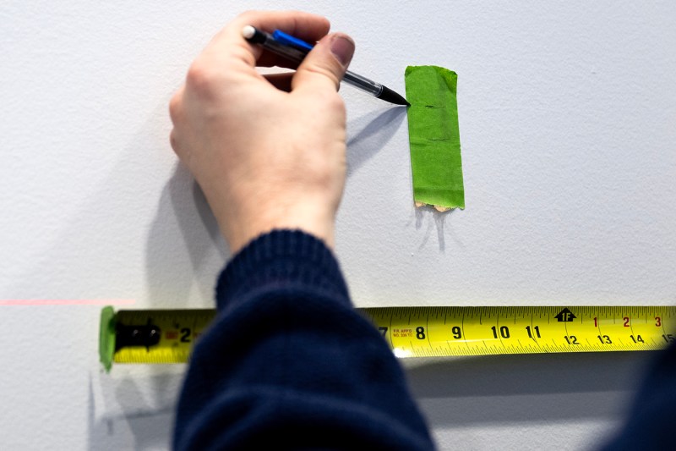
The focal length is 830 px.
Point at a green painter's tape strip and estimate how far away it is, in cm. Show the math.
Pixel: (433, 137)
Edges: (427, 66), (442, 206)
Size in the image = √((442 - 427)² + (206 - 66)²) = 141 px
Real size ≈ 11.1 cm
Depth = focal length × real size / size in the image = 830 × 11.1 / 141 = 65.3 cm
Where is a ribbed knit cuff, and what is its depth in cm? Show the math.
Pixel: (280, 267)
Edges: (220, 276), (336, 261)
Size in the image = √((336 - 220)² + (276 - 261)²) = 117 px
Real size ≈ 6.7 cm
Depth = focal length × real size / size in the image = 830 × 6.7 / 117 = 47.5 cm
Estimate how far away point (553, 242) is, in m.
0.67
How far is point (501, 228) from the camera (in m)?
0.65
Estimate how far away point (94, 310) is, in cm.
55.7
